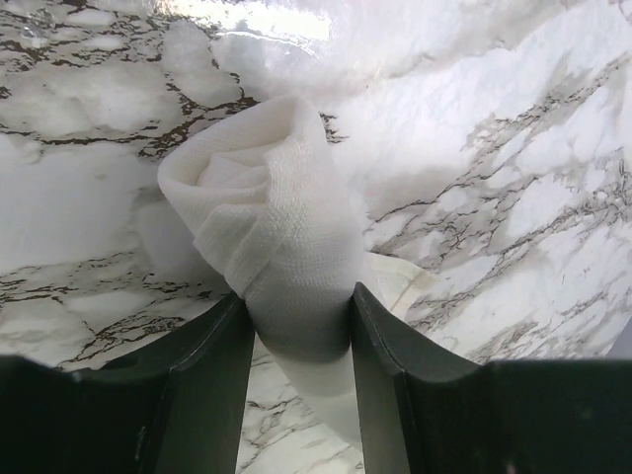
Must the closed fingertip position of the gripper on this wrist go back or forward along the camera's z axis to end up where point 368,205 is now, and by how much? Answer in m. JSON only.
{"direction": "forward", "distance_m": 0.020}

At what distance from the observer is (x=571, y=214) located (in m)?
0.281

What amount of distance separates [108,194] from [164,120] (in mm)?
27

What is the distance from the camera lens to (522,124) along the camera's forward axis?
0.200 meters

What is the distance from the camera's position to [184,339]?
0.292 feet

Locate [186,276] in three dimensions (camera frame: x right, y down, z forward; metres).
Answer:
(-0.048, 0.013, 0.138)

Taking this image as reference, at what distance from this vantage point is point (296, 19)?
116 millimetres

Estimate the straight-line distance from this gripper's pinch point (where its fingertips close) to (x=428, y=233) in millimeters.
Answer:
85

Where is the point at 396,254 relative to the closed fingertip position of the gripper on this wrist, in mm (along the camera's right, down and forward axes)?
(46, -12, 46)

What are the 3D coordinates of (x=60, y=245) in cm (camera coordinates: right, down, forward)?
(-7.5, 0.1, 11.2)

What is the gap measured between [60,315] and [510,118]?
0.685 feet

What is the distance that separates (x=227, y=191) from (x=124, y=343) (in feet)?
0.237

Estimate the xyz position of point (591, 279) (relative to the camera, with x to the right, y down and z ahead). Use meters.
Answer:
(0.267, 0.037, 0.374)

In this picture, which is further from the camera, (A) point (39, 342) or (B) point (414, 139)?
(B) point (414, 139)

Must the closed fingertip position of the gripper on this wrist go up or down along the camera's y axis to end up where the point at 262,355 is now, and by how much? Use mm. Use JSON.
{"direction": "down", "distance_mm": 34}

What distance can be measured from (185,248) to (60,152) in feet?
0.153

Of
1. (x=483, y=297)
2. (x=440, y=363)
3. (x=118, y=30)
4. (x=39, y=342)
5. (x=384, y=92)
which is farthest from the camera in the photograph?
(x=483, y=297)

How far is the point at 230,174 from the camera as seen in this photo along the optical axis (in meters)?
0.118

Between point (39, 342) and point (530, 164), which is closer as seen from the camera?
point (39, 342)

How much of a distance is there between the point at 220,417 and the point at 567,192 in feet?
0.877

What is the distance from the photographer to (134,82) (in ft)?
0.335

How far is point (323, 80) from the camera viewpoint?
0.427 ft

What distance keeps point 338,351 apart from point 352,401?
0.043m

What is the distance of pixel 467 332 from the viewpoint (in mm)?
284

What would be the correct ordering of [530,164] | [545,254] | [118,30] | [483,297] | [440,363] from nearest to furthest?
[440,363]
[118,30]
[530,164]
[483,297]
[545,254]

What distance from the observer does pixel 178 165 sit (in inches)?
4.52
